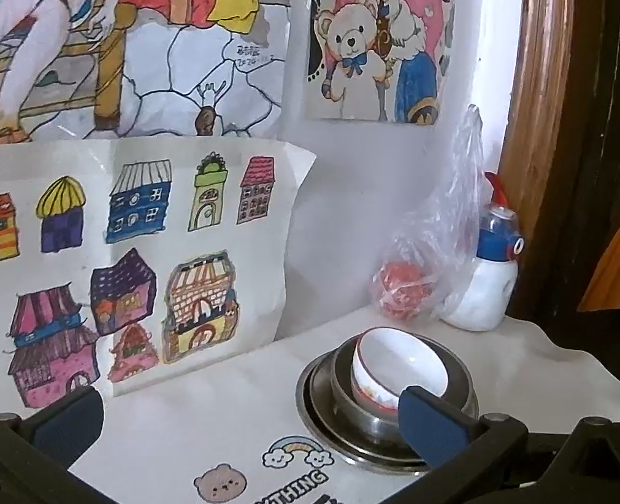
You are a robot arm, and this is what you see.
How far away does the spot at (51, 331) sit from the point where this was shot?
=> 31.1 centimetres
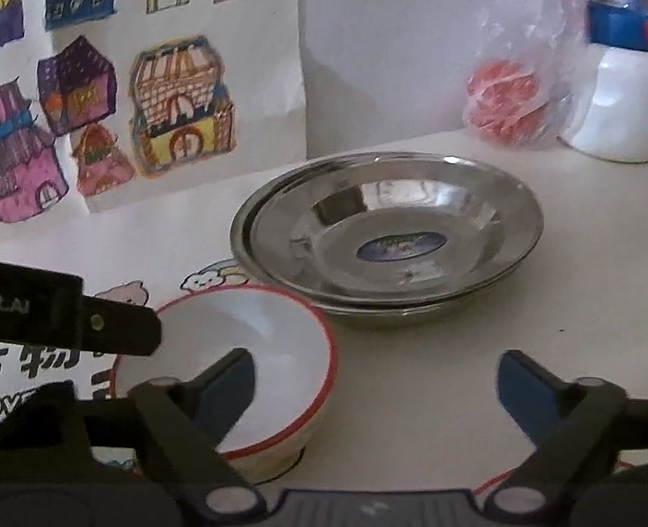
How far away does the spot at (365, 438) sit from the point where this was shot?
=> 18.7 centimetres
